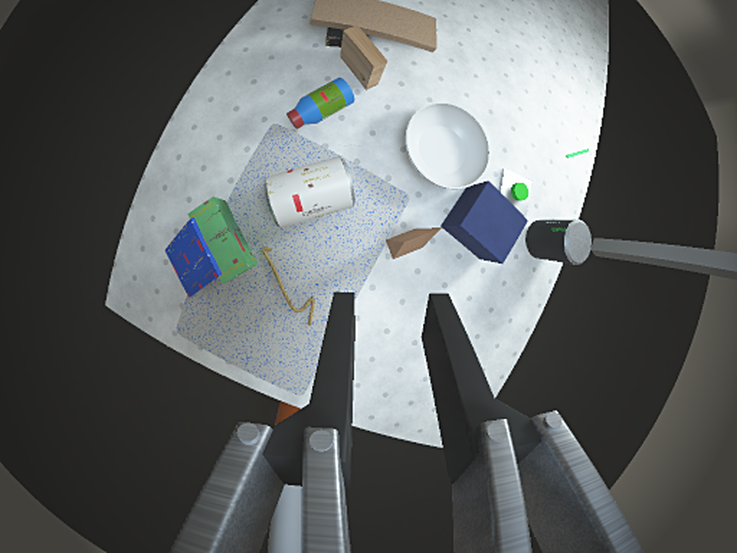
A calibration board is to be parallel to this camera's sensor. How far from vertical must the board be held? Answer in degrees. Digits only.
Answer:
78
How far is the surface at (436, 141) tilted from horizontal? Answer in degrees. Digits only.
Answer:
0
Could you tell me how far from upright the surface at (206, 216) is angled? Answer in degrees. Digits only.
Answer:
90
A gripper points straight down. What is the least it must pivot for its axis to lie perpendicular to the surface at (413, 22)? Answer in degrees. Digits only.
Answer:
8
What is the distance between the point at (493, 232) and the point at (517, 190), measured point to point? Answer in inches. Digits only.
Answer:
5
